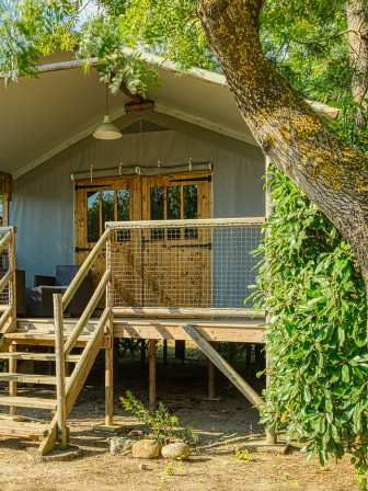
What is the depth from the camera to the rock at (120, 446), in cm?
491.0
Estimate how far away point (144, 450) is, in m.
4.793
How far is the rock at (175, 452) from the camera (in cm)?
473.8
